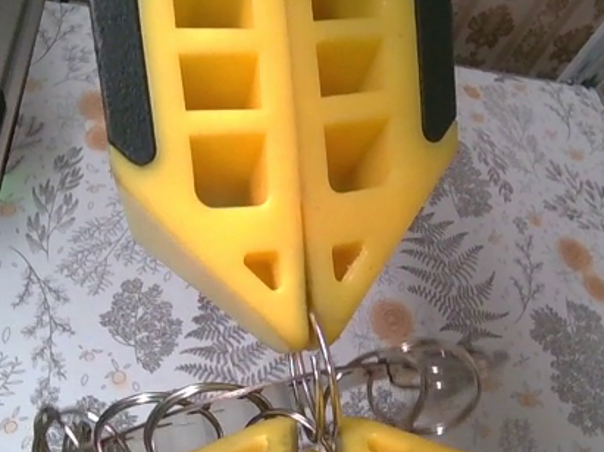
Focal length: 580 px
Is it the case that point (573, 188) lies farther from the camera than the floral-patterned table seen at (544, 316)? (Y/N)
Y.

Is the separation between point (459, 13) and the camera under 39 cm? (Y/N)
N.

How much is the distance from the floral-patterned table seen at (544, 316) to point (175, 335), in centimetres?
It comes to 34.1 cm.

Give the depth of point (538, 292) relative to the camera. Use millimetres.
Roughly 552 mm.

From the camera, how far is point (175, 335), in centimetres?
43.2 cm from the camera.

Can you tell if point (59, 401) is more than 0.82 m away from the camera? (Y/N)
N.

